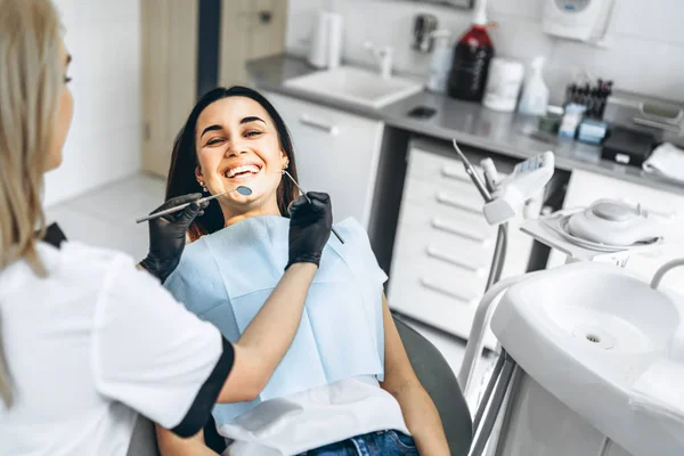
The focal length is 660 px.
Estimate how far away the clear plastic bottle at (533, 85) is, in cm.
258.0
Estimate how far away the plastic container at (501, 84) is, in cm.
258.2
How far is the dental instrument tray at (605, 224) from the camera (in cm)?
136.6
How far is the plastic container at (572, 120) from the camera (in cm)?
235.5
